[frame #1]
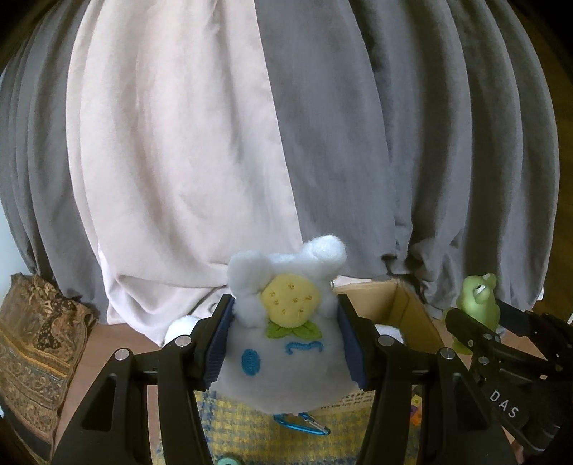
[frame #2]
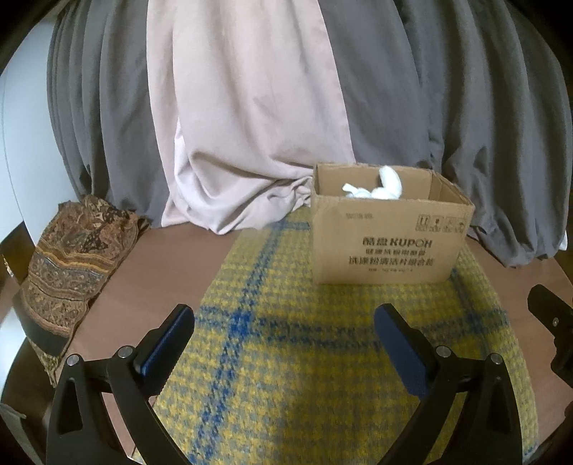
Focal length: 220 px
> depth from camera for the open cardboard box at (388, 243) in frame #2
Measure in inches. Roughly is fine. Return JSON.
{"value_in": 11}
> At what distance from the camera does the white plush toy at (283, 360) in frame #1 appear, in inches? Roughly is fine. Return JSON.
{"value_in": 3}
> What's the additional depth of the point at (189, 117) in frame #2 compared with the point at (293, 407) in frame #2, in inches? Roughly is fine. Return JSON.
{"value_in": 6}
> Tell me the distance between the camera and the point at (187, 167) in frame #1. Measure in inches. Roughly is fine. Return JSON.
{"value_in": 12}
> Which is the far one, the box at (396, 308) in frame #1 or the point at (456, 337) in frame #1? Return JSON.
{"value": "box at (396, 308) in frame #1"}
